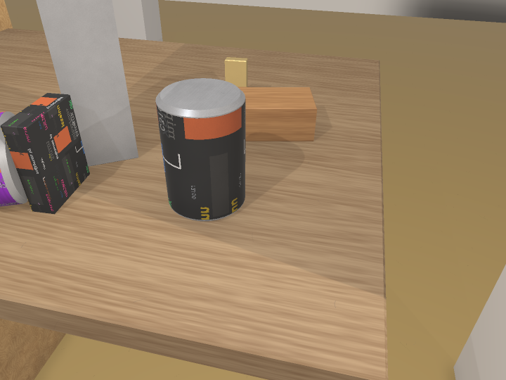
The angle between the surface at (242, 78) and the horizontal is 90 degrees.
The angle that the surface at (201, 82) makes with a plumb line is 90 degrees.
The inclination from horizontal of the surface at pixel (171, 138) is 90 degrees.
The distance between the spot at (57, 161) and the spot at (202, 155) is 0.145m.
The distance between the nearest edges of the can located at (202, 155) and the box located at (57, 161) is 0.095m.
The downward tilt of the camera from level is 36 degrees.
